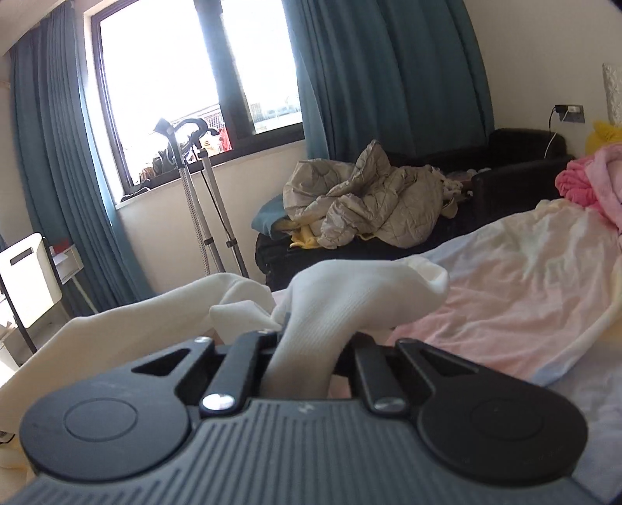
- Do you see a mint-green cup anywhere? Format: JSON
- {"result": false}
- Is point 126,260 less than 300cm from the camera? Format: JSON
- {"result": true}
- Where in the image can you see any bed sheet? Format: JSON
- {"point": [505, 295]}
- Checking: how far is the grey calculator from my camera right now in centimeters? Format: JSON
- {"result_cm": null}
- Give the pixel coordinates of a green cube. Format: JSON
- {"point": null}
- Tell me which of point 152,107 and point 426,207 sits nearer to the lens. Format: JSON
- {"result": "point 426,207"}
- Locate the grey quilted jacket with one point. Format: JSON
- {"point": [369, 210]}
